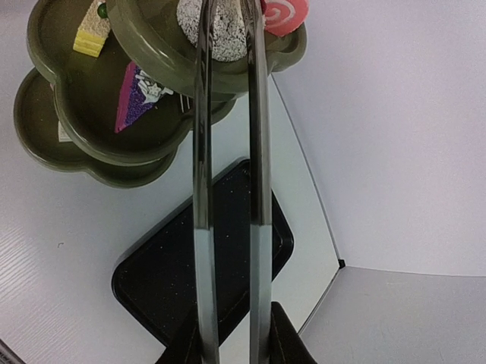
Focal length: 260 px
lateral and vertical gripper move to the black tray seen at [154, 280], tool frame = 12.3 centimeters left / 20.7 centimeters down
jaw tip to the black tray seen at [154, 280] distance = 31.3 centimeters
